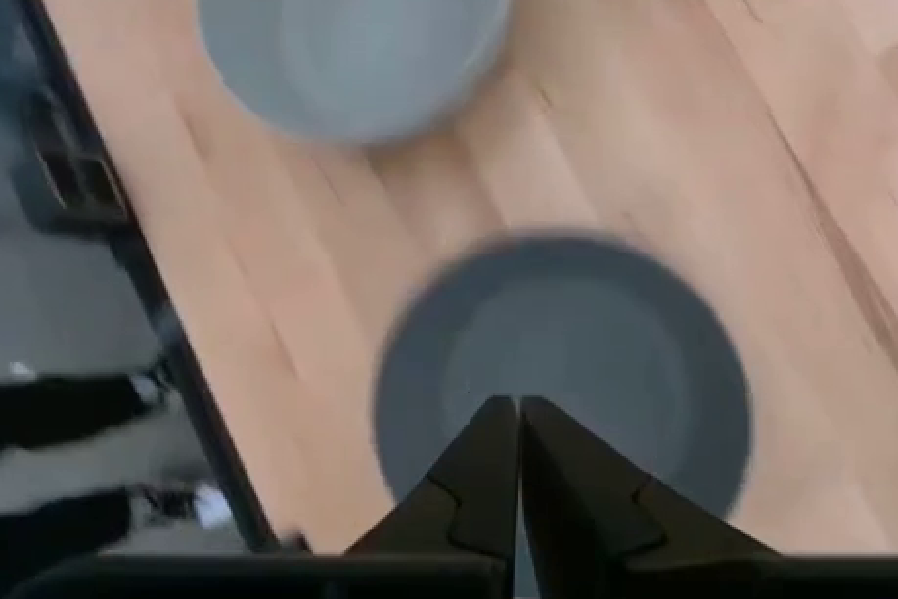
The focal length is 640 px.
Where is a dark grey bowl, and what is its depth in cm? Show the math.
Position in the image: (558, 318)
Endpoints: (385, 361), (744, 381)
Apparent size = √((744 - 385)² + (381 - 361)²) = 360 px
Physical size ≈ 15.9 cm
Distance from the camera = focal length × physical size / apparent size = 640 × 15.9 / 360 = 28.3 cm
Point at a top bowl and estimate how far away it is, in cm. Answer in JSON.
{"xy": [355, 40], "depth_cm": 34.3}
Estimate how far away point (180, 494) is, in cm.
129.6
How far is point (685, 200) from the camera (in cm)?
29.4
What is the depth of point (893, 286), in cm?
27.1
